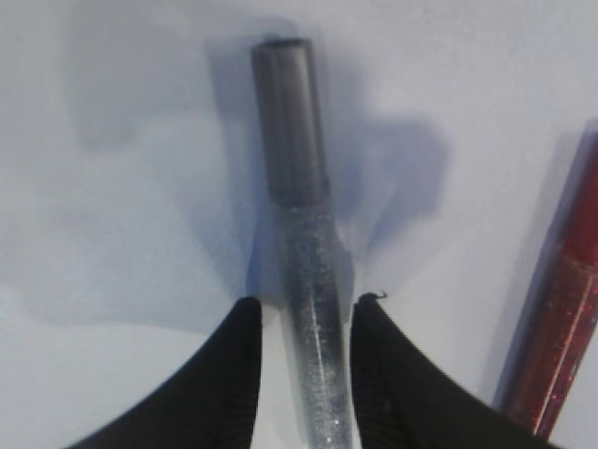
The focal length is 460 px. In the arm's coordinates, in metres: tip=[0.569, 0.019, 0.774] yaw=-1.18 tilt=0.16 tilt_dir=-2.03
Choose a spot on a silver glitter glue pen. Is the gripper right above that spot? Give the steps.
Silver glitter glue pen: at (303, 272)
Where the gripper would land: (307, 330)
Error right in the picture ≈ -0.002 m
Error up in the picture ≈ 0.017 m
Picture right, in the arm's axes = (cos(yaw), sin(yaw)) = (cos(-1.18), sin(-1.18)) = (0.381, -0.925)
Picture up, in the arm's axes = (-sin(yaw), cos(yaw)) = (0.925, 0.381)
Move = error right × picture right + error up × picture up = -0.002 × (0.381, -0.925) + 0.017 × (0.925, 0.381) = (0.015, 0.008) m
Goal = tip + move = (0.569, 0.019) + (0.015, 0.008) = (0.584, 0.027) m
Distance to move = √(0.015² + 0.008²) = 0.017 m
Lined up (within 0.02 m)? 0.017 < 0.02, so yes
